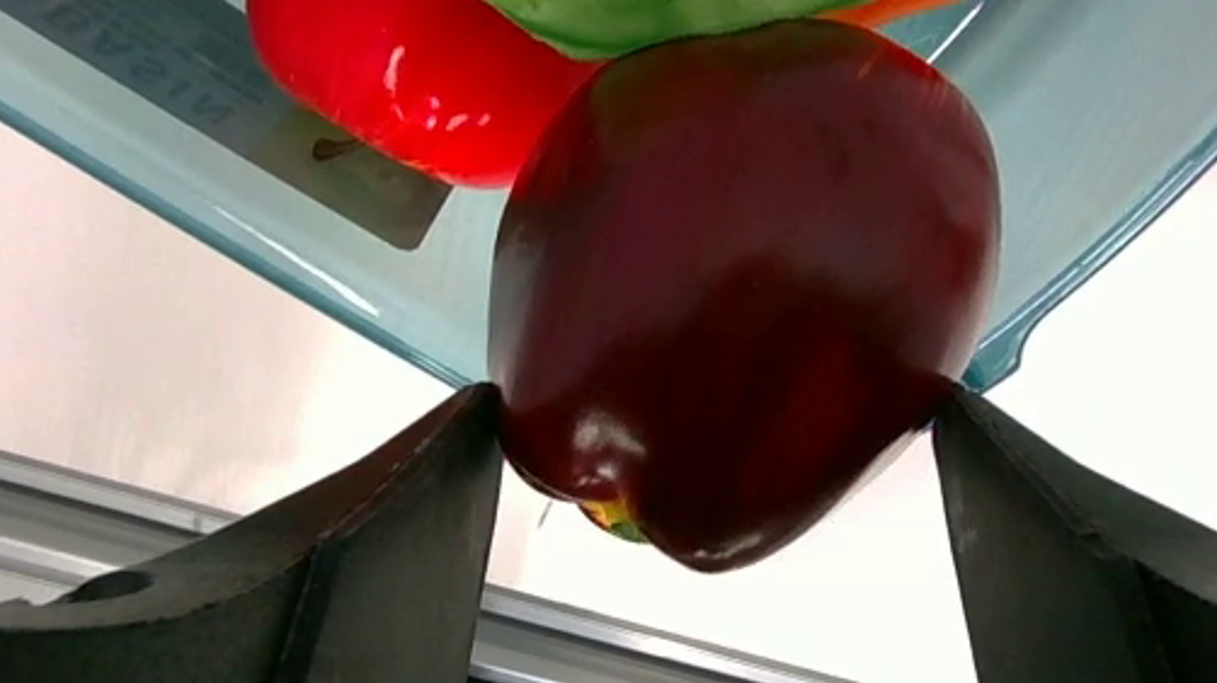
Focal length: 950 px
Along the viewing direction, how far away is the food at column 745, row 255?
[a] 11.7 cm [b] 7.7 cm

[a]

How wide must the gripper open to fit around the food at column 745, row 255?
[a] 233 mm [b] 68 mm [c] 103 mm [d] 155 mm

[b]

